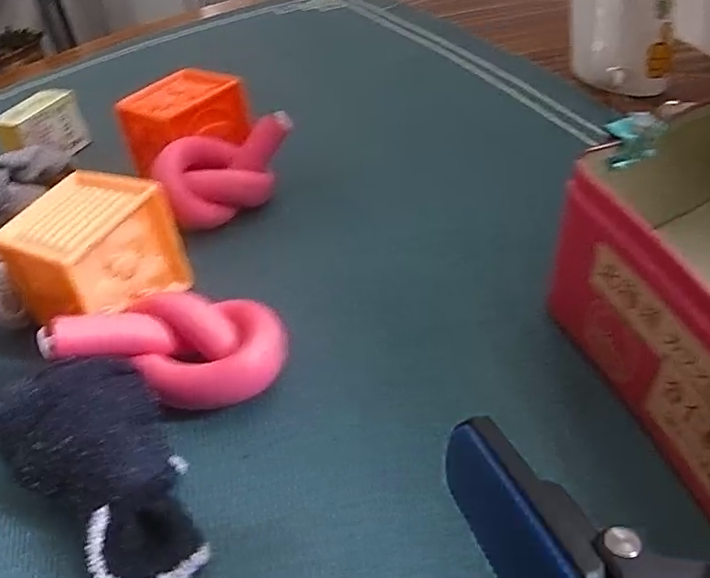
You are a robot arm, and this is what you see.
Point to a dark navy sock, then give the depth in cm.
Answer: (84, 439), 13.6cm
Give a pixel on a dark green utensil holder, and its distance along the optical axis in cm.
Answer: I can't answer that: there isn't a dark green utensil holder in the photo.
